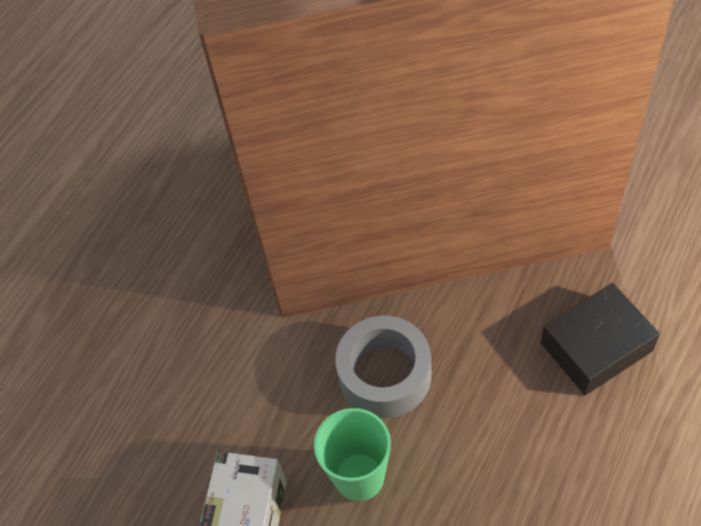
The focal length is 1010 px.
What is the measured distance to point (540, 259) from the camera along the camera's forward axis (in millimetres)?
1279

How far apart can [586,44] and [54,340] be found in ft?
2.449

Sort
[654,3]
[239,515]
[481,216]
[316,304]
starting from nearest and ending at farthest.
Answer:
[654,3] → [239,515] → [481,216] → [316,304]

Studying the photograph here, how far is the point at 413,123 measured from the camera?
1.003 meters

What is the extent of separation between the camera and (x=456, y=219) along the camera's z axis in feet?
3.822

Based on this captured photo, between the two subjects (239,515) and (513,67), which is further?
(239,515)

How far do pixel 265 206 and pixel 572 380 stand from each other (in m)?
0.422

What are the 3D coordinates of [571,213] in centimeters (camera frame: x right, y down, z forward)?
(26.3, -5.9, 120.3)

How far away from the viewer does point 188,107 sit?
146.9 centimetres

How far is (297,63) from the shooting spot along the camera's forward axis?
90.2 centimetres

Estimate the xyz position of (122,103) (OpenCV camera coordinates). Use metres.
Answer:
(-0.335, -0.234, 1.484)

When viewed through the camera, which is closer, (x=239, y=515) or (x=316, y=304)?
(x=239, y=515)

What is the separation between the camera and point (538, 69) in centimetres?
97.3

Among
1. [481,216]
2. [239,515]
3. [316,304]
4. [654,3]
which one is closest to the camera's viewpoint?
[654,3]

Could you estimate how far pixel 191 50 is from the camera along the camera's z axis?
5.014ft

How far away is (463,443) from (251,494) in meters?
0.255

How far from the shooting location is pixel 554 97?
1.014 m

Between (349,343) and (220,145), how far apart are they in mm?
395

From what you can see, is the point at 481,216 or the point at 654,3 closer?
the point at 654,3

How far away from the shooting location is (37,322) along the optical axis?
130.0 centimetres

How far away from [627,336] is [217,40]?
0.600 meters

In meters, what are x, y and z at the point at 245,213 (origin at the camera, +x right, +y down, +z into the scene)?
(-0.141, -0.067, 1.363)

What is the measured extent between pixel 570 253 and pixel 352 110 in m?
0.439
